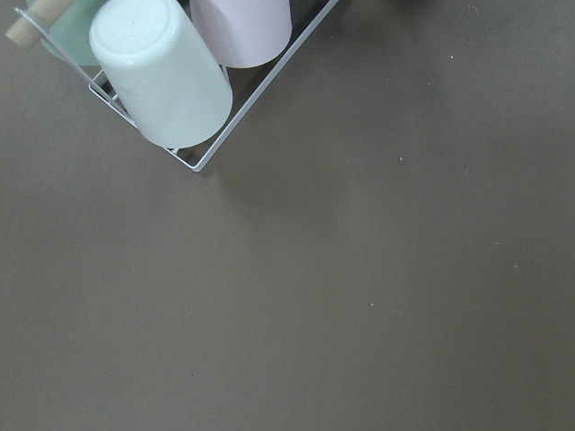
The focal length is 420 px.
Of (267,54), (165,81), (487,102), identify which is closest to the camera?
(165,81)

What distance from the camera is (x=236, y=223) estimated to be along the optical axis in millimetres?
389

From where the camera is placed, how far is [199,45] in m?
0.27

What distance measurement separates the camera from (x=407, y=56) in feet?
1.33

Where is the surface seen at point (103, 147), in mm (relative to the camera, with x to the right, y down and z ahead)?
(-176, -65, 405)

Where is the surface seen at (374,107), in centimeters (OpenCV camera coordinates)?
(8.2, -10.1, 39.9)

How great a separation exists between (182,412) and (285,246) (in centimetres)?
17.0

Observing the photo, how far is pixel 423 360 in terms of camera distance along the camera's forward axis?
1.197 feet

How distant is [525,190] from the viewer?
0.38 meters

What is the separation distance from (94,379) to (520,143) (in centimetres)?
43.9

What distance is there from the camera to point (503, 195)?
38.2 centimetres

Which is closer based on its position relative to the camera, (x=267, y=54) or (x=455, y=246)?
(x=267, y=54)

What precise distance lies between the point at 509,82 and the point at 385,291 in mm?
228

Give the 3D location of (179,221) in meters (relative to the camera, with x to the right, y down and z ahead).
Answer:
(-0.100, 0.006, 0.391)

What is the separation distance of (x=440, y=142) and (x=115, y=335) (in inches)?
13.53

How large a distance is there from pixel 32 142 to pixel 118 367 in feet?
0.75

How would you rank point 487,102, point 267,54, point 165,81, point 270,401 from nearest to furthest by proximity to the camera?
point 165,81 < point 267,54 < point 270,401 < point 487,102

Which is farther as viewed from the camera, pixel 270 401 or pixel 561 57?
pixel 561 57

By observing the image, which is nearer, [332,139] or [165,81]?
[165,81]

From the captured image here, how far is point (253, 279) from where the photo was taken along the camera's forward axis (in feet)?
1.25

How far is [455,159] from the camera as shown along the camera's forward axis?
38.9cm

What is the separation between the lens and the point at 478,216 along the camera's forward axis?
0.38m

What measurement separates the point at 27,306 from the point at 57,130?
168 mm
